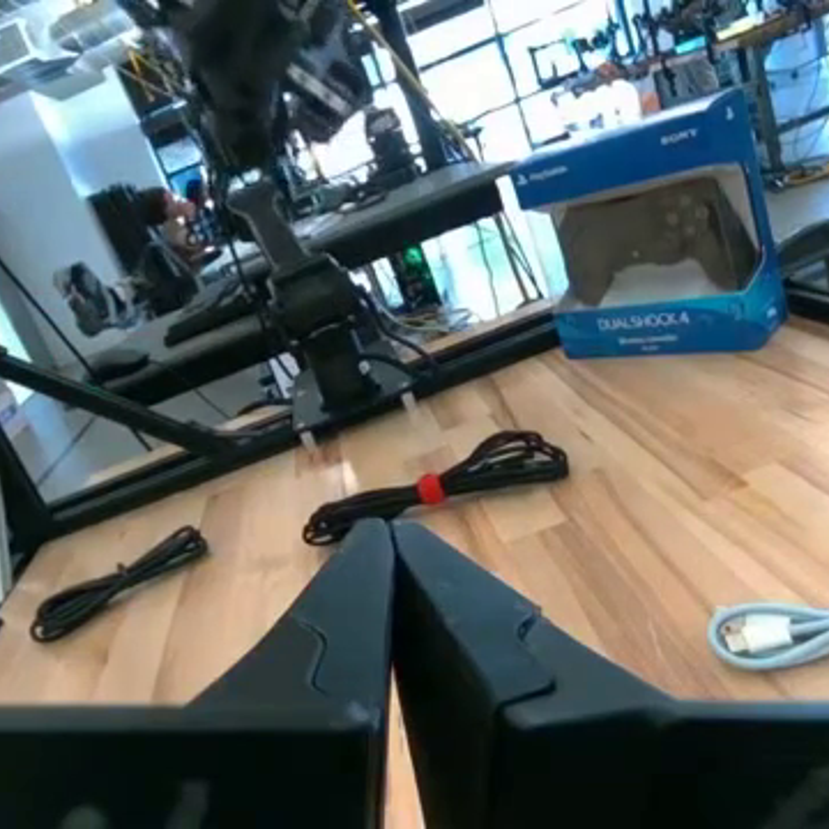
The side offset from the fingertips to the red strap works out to 2.6 in to the right.
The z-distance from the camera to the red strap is 20.9 in.
